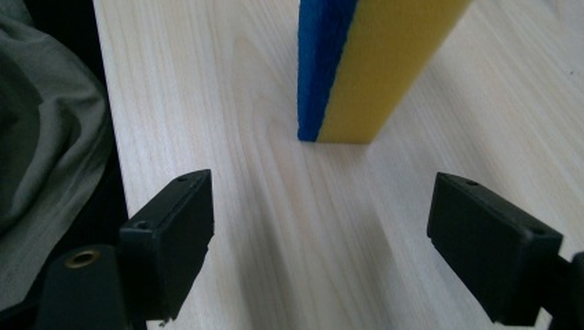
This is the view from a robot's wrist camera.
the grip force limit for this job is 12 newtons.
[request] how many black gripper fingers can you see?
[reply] there are two black gripper fingers.
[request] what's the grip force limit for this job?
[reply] the grip force limit is 12 newtons.
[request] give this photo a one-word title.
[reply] reaching
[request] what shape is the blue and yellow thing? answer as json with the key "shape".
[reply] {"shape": "rectangular block"}
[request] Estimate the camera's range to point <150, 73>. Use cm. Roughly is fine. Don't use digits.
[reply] Fifteen centimetres.
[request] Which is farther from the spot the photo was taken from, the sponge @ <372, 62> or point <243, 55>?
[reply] Point <243, 55>.
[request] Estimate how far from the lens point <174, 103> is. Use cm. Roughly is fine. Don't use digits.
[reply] Fourteen centimetres.
